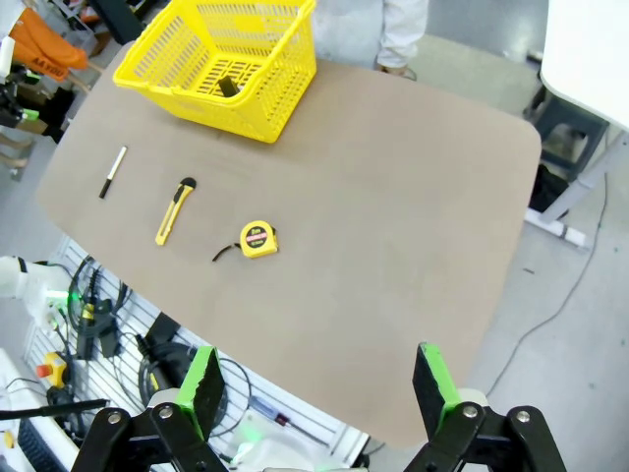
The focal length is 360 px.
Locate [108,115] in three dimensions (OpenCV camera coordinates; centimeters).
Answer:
(-56.5, -35.5, 82.2)

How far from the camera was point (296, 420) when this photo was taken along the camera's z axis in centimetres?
65.3

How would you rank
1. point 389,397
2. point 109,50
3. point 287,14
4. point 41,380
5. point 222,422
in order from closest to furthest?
point 389,397
point 287,14
point 222,422
point 41,380
point 109,50

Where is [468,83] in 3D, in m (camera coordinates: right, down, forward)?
(0.802, -0.848, 1.623)

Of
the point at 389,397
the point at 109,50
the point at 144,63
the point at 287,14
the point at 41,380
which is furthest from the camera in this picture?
the point at 109,50

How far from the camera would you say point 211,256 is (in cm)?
62.6

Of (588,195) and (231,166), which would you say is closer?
(231,166)

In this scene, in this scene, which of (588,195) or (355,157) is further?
(588,195)

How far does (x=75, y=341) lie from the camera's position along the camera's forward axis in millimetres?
813

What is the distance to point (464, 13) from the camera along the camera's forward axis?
174.4cm

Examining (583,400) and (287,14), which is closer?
(287,14)

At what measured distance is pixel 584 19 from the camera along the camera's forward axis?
578 mm

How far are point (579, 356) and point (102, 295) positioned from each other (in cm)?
176.7

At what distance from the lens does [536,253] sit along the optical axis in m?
1.331

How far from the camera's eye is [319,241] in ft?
1.913

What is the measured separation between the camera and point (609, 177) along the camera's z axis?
1.299 m

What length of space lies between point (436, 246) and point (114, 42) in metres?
3.168

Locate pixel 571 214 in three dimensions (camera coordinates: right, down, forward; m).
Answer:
(1.160, -0.137, 1.322)

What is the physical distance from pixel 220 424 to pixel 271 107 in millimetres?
640

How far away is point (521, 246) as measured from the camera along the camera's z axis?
1.358m

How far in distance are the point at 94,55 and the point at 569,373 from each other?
3.931 meters

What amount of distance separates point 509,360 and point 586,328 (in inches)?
15.53

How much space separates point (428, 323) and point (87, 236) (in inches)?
29.51
